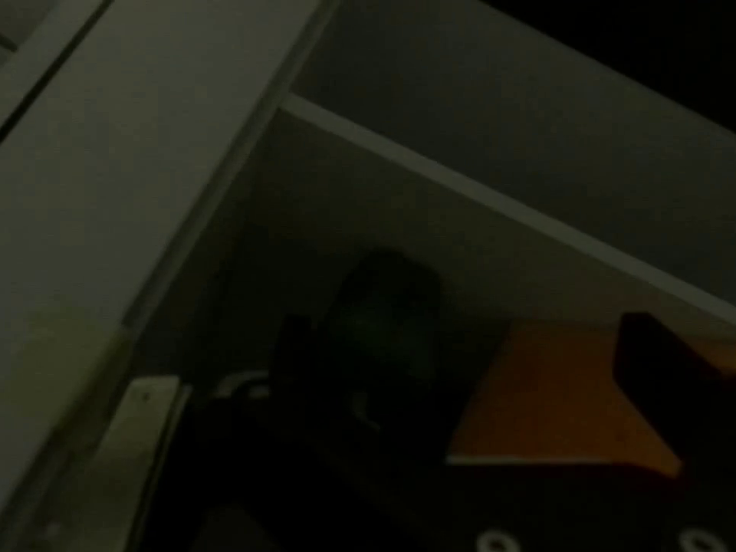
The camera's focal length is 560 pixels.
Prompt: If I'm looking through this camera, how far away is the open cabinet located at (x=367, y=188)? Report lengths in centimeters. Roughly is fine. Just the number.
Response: 21

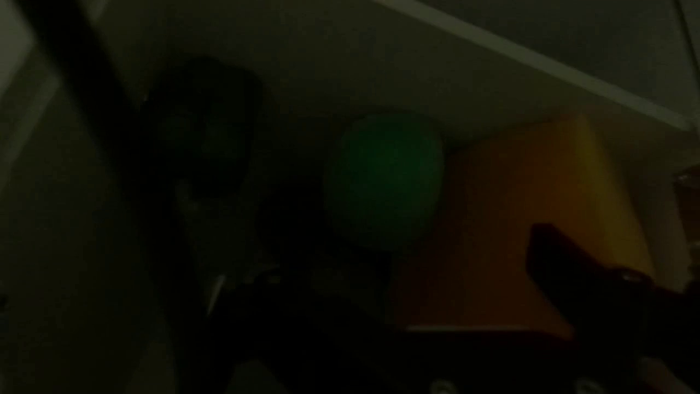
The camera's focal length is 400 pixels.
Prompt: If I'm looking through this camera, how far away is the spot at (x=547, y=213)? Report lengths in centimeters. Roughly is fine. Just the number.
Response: 17

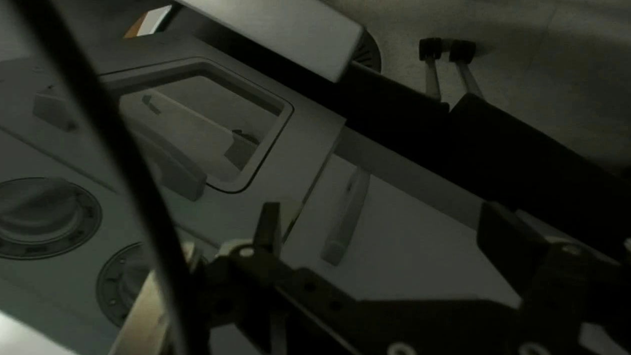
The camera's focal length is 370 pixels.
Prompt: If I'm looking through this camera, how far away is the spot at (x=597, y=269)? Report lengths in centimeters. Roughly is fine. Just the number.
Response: 11

